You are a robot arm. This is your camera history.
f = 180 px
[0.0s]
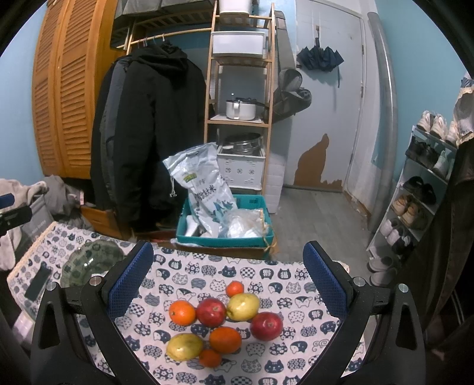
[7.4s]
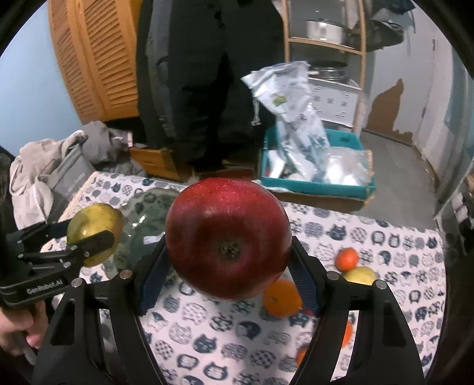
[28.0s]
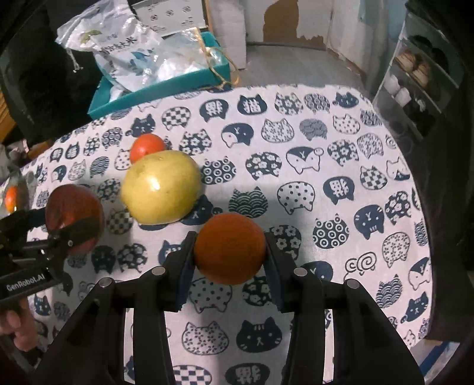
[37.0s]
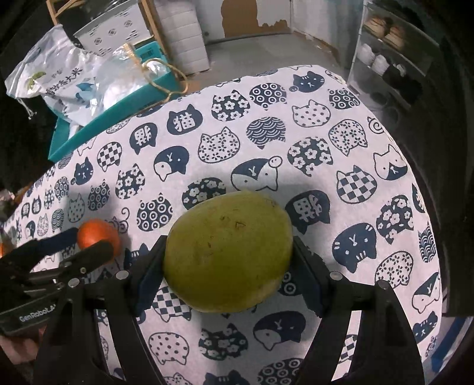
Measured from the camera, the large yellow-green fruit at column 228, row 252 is 8.1cm away.
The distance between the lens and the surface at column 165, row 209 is 16.5cm.
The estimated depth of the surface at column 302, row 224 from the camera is 13.7cm.
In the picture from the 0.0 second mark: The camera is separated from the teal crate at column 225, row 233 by 65.7cm.
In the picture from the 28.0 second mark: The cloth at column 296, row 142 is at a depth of 20.9cm.
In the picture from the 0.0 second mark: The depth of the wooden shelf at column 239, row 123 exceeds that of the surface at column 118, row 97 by 21.4cm.
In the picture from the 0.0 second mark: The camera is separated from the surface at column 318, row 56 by 101.4cm.
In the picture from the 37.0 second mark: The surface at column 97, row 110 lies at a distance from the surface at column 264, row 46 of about 118.0cm.
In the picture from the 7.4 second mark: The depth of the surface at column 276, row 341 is 21.8cm.
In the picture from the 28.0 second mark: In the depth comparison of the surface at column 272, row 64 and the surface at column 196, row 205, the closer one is the surface at column 196, row 205.
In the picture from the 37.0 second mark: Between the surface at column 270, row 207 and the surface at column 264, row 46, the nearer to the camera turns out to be the surface at column 270, row 207.
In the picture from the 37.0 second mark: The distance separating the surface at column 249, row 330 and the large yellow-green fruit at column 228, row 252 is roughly 8.8cm.
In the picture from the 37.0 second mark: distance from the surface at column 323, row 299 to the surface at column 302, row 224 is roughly 8.1cm
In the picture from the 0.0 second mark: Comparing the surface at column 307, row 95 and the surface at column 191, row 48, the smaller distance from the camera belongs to the surface at column 307, row 95.
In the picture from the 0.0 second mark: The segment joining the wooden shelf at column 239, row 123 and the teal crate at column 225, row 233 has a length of 47.9cm.
